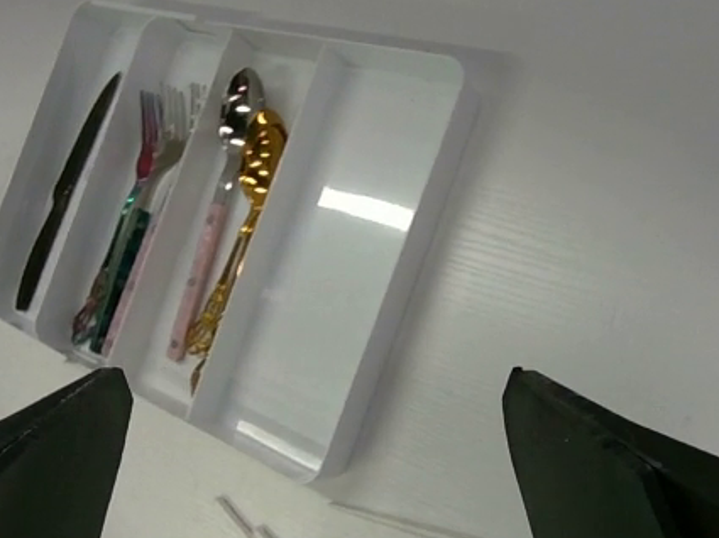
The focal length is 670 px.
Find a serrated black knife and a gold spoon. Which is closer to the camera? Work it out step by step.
Serrated black knife: pixel (87, 139), depth: about 56.1 cm
Gold spoon: pixel (268, 136), depth: about 44.5 cm
Depths: 44.5 < 56.1
Answer: gold spoon
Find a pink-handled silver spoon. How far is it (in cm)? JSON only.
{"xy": [244, 93], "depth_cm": 45.8}
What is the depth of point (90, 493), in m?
0.126
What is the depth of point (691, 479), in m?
0.082
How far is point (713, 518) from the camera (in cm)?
7.0
